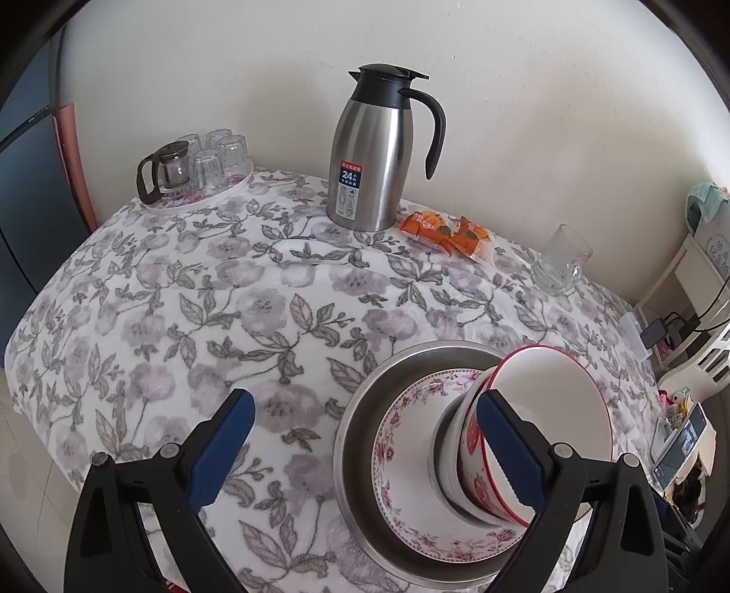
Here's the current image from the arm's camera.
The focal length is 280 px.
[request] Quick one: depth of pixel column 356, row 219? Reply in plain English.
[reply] Pixel column 356, row 219 is at a depth of 0.436m.
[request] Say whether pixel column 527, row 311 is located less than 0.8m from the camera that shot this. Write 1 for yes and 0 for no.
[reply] 1
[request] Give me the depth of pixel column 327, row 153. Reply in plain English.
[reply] Pixel column 327, row 153 is at a depth of 0.531m.
